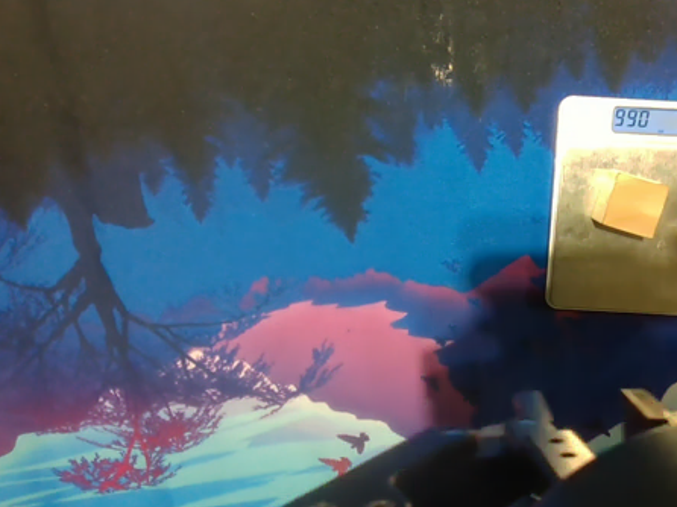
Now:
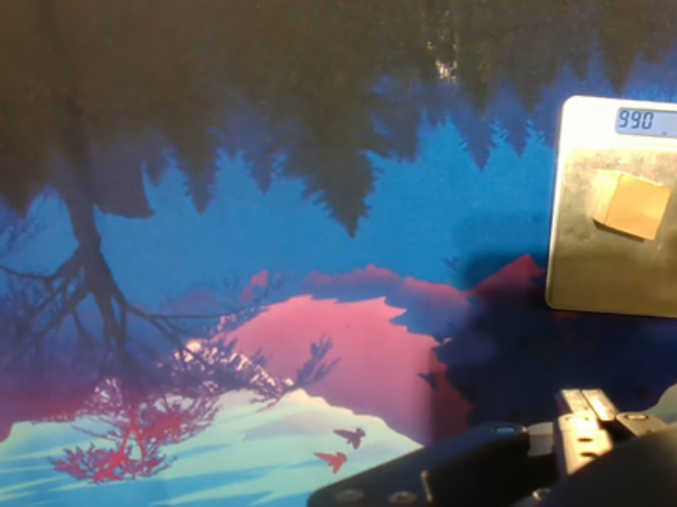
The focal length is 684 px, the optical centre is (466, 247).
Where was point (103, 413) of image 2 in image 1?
[108, 423]
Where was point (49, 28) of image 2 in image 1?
[45, 40]
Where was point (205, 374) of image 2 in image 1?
[208, 382]
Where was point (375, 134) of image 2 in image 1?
[372, 138]
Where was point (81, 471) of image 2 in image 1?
[86, 481]
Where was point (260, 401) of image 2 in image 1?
[263, 408]
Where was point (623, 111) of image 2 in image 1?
[619, 110]
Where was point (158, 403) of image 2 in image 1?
[162, 411]
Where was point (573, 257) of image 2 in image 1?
[572, 257]
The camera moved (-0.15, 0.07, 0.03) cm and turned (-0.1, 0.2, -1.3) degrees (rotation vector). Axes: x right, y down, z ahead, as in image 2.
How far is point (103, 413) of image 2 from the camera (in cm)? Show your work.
Same point in image 1: (108, 423)
Lens distortion: small
Corrected for the turn = (108, 423) rotated by (0.1, -0.2, 1.3) degrees = (101, 414)
Shift in x = 101 - 103 = -2 px, too small to triangulate
Estimated depth ≈ 43.3 cm
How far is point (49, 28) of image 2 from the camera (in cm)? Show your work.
Same point in image 1: (45, 40)
Lens distortion: small
Corrected for the turn = (45, 40) rotated by (0.1, -0.2, 1.3) degrees = (46, 29)
Shift in x = 46 - 49 = -3 px, too small to triangulate
Estimated depth ≈ 39.7 cm
